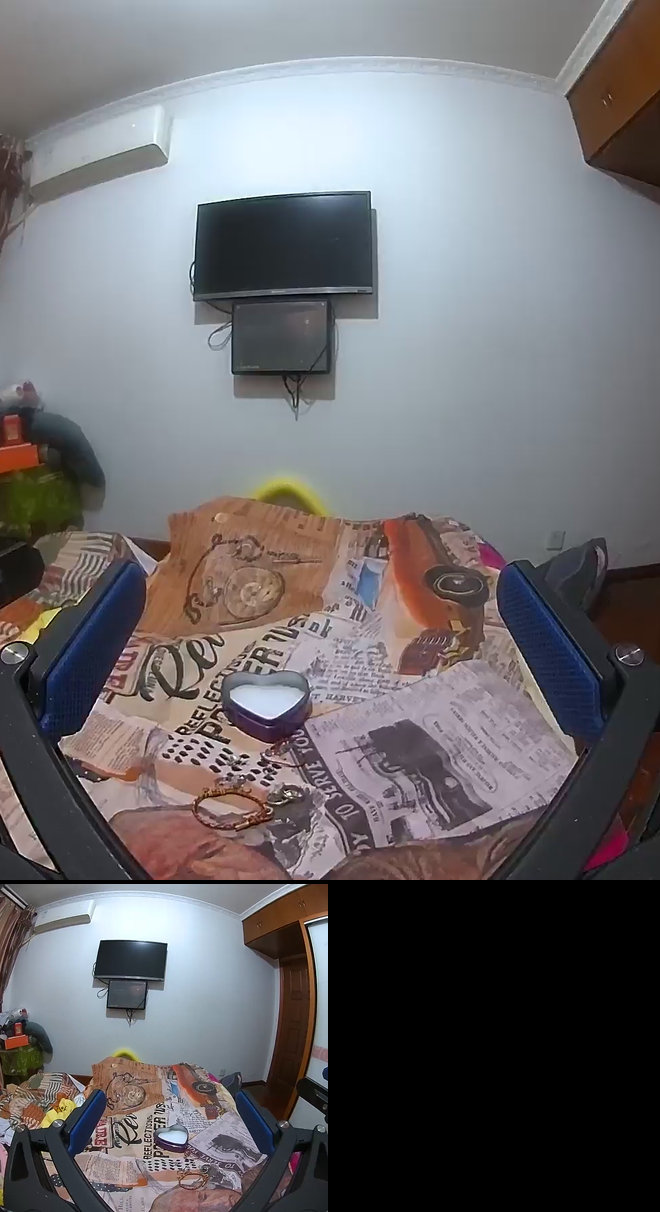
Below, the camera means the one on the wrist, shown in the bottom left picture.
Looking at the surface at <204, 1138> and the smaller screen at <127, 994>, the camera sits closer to the surface at <204, 1138>.
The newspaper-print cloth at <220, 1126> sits 0.5 meters from the camera.
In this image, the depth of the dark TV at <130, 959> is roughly 1.4 meters.
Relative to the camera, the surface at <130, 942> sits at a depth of 1.3 meters.
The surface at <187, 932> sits 1.4 meters from the camera.
